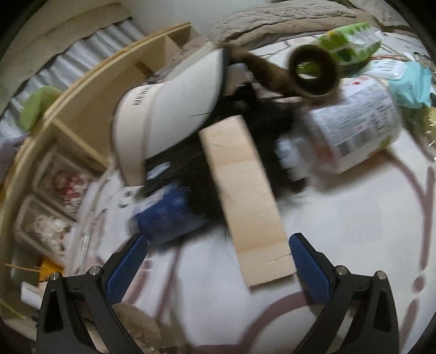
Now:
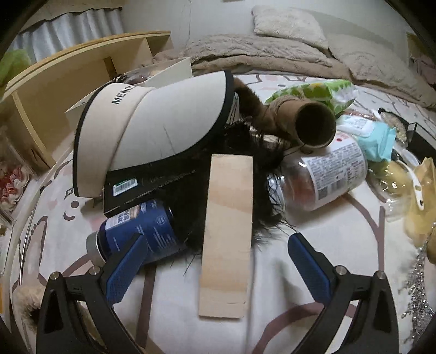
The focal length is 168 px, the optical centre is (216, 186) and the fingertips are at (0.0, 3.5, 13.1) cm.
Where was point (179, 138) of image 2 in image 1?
[191, 120]
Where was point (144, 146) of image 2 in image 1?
[165, 133]
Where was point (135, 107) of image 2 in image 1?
[153, 103]
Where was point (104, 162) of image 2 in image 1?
[138, 155]
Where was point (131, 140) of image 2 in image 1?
[156, 131]
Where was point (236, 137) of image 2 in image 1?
[249, 105]
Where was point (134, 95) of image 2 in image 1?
[151, 92]
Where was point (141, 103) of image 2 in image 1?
[158, 98]
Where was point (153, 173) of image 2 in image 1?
[182, 153]
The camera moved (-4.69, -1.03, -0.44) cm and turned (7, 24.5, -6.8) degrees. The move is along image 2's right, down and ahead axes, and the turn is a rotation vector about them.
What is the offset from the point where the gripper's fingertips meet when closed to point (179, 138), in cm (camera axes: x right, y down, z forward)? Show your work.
In image 1: (191, 120)
Lens distortion: small
Without the rotation = (191, 120) rotated by (-7, -24.5, 6.8) degrees = (119, 127)
Disparity in x = 119 − 179 = -60 px
Pixels from centre = 119 − 216 = -97 px
Depth = (focal length × move right − pixels from centre × move ahead) / disparity = (168 × (-4.69) − (-97) × (-0.44)) / (-60) = (-787.92 − 42.68) / (-60) = -830.6 / (-60) = 13.8 cm
Right of the camera ≈ -3.2 cm
Down from the camera ≈ -4.1 cm
Offset = (right, down, depth) − fingertips = (-3.2, -4.1, 13.8) − (0.0, 3.5, 13.1) = (-3.2, -7.6, 0.7) cm
Is that point where the fingertips would close? no
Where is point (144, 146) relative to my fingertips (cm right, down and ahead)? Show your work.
In image 1: (165, 133)
Lens distortion: small
Without the rotation = (165, 133) rotated by (-7, -24.5, 6.8) degrees = (80, 133)
Disparity in x = 80 − 144 = -64 px
Pixels from centre = 80 − 216 = -136 px
Depth = (focal length × move right − pixels from centre × move ahead) / disparity = (168 × (-4.69) − (-136) × (-0.44)) / (-64) = (-787.92 − 59.84) / (-64) = -847.76 / (-64) = 13.2 cm
Right of the camera ≈ -6.1 cm
Down from the camera ≈ -3.4 cm
Offset = (right, down, depth) − fingertips = (-6.1, -3.4, 13.2) − (0.0, 3.5, 13.1) = (-6.1, -6.9, 0.1) cm
Is that point where the fingertips would close? no
